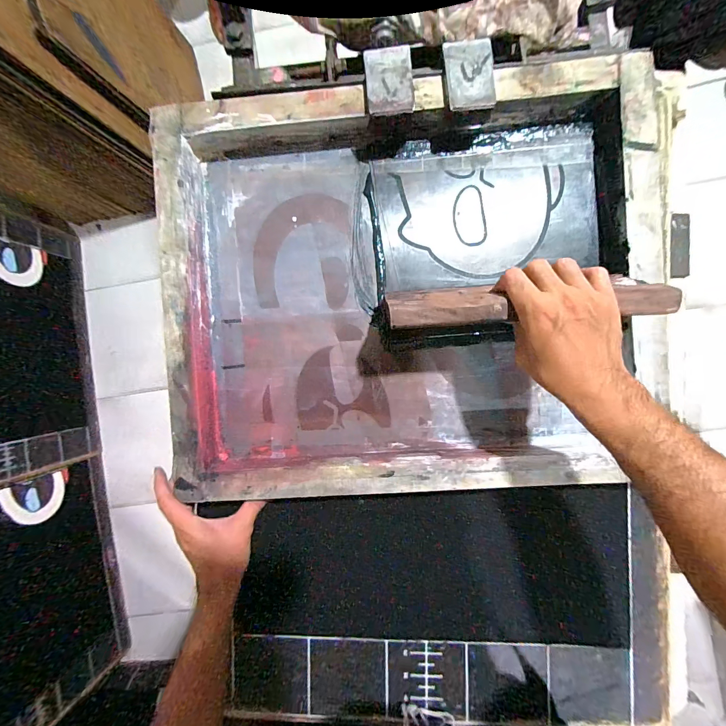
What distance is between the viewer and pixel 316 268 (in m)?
0.44

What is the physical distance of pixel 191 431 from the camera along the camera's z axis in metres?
0.41

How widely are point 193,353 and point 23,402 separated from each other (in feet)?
4.01

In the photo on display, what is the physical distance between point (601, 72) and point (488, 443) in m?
0.44

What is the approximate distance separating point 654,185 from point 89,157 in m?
1.51

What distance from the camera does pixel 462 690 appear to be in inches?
17.18

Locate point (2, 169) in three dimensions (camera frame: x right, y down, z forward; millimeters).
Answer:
(-1020, -549, 975)

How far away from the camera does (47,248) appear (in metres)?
1.14

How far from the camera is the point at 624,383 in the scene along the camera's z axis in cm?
27.4

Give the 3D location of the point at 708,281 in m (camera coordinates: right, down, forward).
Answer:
(1.158, -0.272, 1.156)

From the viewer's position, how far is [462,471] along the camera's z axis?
398mm

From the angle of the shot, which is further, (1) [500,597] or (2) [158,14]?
(2) [158,14]

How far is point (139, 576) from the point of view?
1.33m

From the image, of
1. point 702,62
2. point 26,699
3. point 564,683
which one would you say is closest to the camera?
point 564,683

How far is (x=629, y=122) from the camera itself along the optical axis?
38.1 centimetres

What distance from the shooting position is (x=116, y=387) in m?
1.30

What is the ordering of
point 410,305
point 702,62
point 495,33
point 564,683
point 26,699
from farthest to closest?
point 702,62
point 26,699
point 564,683
point 495,33
point 410,305

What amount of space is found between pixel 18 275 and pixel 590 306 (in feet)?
4.87

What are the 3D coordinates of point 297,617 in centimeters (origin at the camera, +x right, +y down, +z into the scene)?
(-8.4, 32.6, 44.1)

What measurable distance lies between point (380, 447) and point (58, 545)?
51.84 inches

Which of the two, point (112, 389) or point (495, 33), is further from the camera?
point (112, 389)

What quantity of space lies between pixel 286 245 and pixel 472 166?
253mm
